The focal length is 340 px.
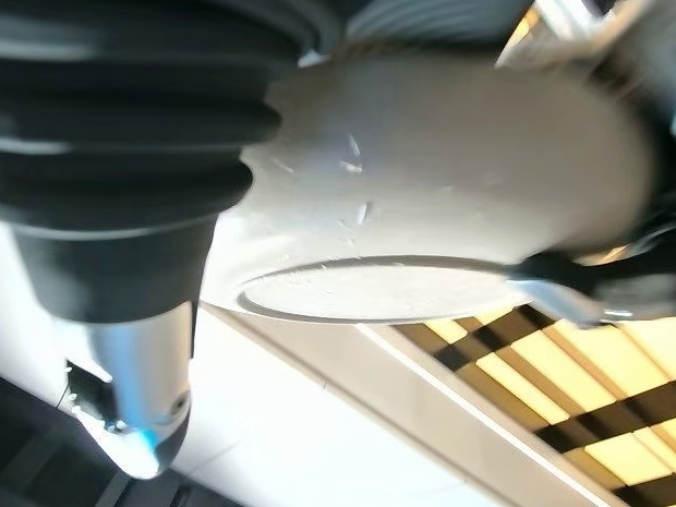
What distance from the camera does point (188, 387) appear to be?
0.082 metres

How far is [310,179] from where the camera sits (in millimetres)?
94

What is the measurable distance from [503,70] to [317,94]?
0.156 ft

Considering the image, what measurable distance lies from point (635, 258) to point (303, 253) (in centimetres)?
12.7

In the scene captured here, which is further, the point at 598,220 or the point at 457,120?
the point at 598,220

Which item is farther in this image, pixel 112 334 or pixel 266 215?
pixel 266 215

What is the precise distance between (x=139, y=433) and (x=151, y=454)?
0.035 feet

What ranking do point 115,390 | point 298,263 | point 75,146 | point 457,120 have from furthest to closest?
point 298,263 → point 457,120 → point 115,390 → point 75,146

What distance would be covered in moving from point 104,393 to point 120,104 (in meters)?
0.058

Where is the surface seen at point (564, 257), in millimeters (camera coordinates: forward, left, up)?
(133, -84, -2)

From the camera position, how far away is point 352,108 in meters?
0.085

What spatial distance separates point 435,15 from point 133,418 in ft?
0.353

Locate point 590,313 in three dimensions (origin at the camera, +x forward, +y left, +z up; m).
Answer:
(0.139, -0.099, -0.024)

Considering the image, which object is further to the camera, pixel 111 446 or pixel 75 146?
pixel 111 446

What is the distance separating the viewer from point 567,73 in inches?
3.87

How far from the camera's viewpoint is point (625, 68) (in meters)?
0.101

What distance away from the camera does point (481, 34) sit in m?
0.077

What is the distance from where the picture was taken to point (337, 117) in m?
0.086

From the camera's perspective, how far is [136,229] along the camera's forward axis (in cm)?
5.1

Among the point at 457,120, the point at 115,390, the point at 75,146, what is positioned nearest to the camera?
the point at 75,146

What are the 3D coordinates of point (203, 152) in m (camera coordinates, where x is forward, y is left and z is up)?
(0.056, 0.022, 0.016)

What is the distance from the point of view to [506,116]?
9.7 centimetres

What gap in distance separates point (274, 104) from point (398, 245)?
0.058m
